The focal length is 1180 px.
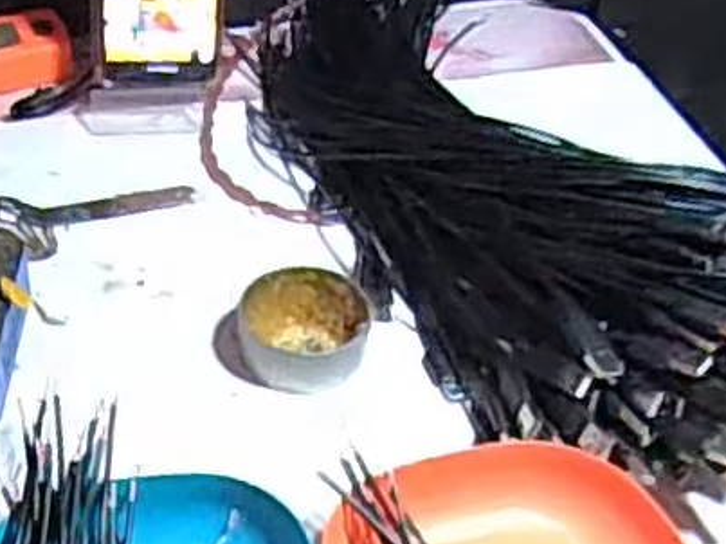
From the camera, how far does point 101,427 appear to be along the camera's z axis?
0.491 metres

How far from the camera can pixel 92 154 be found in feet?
2.331

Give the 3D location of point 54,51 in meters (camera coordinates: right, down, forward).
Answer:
(-0.200, -0.145, 0.746)

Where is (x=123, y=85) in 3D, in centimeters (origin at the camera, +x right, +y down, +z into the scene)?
(-14.9, -11.7, 72.1)

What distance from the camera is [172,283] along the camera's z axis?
24.39 inches

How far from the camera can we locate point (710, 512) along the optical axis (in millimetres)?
545

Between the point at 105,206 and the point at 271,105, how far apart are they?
142 millimetres

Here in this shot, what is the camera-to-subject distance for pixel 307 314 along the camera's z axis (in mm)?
595

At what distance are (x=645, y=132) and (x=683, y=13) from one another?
20.6 cm

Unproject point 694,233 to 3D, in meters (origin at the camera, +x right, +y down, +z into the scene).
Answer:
(0.145, -0.018, 0.561)

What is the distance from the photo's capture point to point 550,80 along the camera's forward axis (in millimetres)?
788

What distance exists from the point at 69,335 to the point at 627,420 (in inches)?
10.41

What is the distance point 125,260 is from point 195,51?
16.2cm

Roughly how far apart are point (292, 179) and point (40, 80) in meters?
0.185

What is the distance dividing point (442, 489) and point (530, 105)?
335mm

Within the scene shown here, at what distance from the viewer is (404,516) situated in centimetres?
48.5

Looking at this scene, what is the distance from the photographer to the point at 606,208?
59.5 cm

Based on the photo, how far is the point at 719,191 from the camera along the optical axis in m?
0.600
